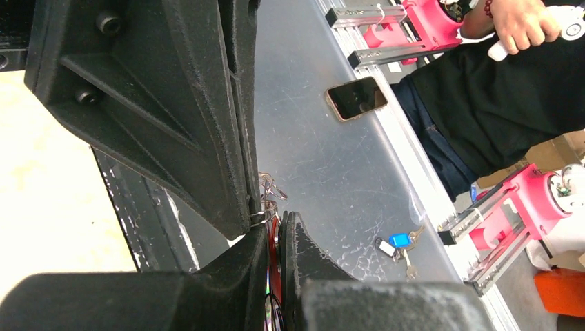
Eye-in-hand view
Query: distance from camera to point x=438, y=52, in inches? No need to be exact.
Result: 32 inches
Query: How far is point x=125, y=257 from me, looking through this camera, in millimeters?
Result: 356 millimeters
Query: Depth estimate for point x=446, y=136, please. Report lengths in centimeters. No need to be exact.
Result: 79 centimeters
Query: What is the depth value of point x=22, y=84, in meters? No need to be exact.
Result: 0.37 meters
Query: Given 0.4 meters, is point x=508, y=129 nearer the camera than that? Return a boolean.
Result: False
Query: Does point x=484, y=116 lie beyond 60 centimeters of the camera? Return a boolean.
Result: True
